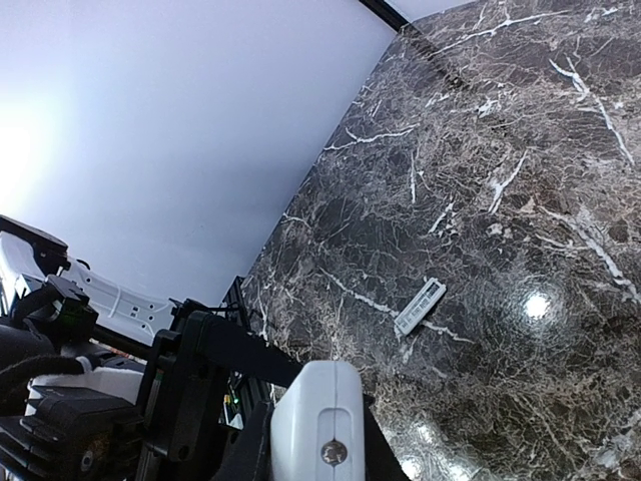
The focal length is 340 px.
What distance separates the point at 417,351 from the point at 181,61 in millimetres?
659

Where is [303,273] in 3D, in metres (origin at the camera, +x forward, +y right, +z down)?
(0.526, -0.011, 0.049)

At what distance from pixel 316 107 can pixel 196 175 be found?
0.29 m

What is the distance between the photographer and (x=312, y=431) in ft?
0.21

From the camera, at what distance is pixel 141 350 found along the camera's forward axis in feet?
2.52

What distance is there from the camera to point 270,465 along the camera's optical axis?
0.07 m

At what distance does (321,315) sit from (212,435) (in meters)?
0.29

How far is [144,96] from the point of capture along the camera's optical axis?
595 mm

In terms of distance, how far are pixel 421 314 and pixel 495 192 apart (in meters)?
0.13

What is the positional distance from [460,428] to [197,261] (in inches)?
25.59

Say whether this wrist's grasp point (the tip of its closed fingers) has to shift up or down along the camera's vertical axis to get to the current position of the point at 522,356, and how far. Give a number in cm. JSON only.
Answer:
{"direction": "down", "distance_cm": 2.8}

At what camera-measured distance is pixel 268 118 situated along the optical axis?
2.246ft

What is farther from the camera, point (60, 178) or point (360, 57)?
point (360, 57)

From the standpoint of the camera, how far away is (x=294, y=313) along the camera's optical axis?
0.50m

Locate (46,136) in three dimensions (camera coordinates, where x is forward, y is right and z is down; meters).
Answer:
(0.550, -0.555, -0.219)

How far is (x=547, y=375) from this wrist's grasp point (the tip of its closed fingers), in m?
0.18

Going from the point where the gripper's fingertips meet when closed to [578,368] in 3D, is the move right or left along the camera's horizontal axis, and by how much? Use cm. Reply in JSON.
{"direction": "right", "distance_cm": 16.7}

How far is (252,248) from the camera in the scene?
0.77 meters

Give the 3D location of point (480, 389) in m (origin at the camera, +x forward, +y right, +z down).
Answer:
(0.214, 0.123, 0.108)

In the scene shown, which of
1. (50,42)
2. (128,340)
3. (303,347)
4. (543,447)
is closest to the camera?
(543,447)

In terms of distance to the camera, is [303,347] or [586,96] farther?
[303,347]

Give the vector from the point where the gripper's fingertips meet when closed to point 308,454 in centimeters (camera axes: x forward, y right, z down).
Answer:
(-3.4, -0.1, -0.9)

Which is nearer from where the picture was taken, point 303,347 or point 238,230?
point 303,347

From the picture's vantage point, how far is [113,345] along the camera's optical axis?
734mm

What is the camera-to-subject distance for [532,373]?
186 mm

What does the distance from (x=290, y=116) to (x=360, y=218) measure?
348 mm

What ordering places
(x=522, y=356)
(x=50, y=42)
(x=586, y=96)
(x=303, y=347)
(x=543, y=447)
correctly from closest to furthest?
(x=543, y=447), (x=522, y=356), (x=586, y=96), (x=303, y=347), (x=50, y=42)
